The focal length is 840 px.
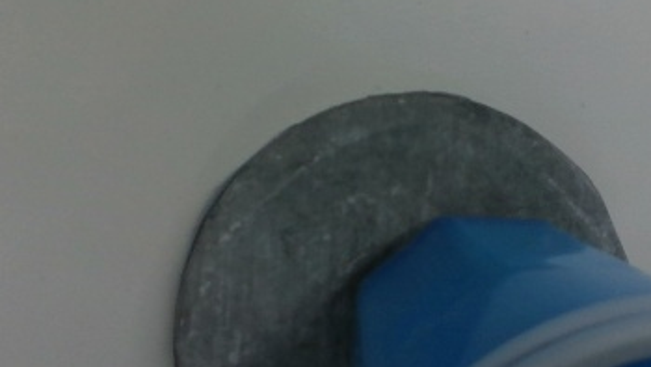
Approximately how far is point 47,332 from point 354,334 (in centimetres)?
5.4

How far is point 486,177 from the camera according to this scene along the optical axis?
0.155 metres

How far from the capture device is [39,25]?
0.145 m

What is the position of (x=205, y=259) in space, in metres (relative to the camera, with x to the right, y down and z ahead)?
(-0.021, 0.014, 0.153)

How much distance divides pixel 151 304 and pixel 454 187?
5.9 cm

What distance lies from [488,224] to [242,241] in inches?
1.79

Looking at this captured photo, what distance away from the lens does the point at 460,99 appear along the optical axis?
15.3 cm

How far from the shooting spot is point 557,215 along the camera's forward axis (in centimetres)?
15.8

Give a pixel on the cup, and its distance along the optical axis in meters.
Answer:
(558,347), 0.153 meters

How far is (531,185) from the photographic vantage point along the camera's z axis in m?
0.156

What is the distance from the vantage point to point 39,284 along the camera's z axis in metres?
0.152

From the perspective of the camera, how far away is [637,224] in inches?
6.21

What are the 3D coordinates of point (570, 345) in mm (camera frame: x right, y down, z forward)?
(45, 30, 154)

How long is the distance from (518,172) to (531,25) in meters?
0.027

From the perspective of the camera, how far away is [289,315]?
15.6 cm

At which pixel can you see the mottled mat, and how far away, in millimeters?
[337,233], 154 millimeters
